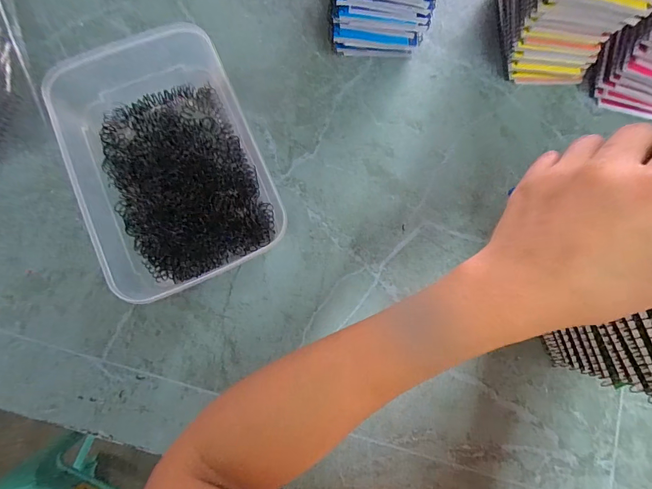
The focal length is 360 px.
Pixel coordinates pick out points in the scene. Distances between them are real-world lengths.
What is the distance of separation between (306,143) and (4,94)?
0.35 m

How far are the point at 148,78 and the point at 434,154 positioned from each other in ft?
1.07

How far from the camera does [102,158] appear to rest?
1.219ft

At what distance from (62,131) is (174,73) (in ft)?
0.42

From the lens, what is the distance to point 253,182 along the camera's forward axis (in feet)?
1.22

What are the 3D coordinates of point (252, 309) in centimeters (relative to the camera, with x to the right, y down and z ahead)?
(-7.5, 6.6, 36.7)

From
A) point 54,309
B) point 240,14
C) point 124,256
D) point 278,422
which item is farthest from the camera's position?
point 240,14

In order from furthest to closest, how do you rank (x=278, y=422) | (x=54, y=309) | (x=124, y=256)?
(x=54, y=309) → (x=124, y=256) → (x=278, y=422)

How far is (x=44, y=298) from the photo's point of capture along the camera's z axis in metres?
0.38

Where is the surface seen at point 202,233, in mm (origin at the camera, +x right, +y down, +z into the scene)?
(-116, -10, 338)

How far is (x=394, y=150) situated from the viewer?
40.5 centimetres

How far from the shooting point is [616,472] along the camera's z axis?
35.8 cm

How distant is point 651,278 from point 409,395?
252mm

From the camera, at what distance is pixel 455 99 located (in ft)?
1.38

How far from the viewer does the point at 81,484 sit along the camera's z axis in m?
0.62

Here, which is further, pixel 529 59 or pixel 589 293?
pixel 529 59

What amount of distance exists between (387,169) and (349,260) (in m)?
0.11

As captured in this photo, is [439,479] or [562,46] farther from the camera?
[562,46]

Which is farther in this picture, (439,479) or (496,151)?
(496,151)

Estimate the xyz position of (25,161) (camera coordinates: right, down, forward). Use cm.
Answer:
(-33.6, -9.3, 40.3)

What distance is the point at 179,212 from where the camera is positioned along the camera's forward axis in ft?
1.08

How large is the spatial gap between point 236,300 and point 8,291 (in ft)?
0.79

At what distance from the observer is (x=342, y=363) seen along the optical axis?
0.644 ft
